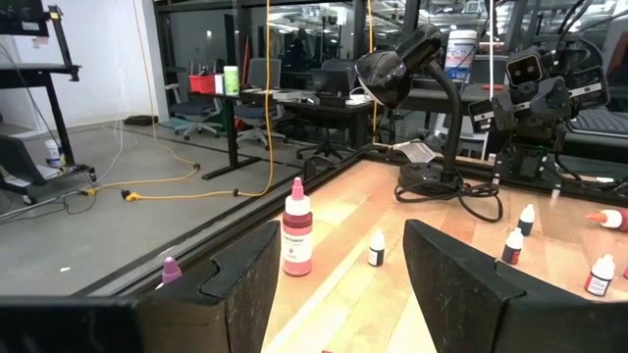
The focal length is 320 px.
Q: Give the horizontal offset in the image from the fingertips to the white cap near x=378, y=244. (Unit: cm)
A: right 6.5
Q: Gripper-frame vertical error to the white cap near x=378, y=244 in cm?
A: down 15.6
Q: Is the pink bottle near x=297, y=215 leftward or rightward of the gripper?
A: left
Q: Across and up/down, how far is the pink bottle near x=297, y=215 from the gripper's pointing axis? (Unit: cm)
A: left 3.2 / down 10.3
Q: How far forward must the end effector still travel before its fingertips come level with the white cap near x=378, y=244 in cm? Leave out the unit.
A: 24.8
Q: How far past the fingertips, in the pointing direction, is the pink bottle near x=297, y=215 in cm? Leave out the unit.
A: 22.3
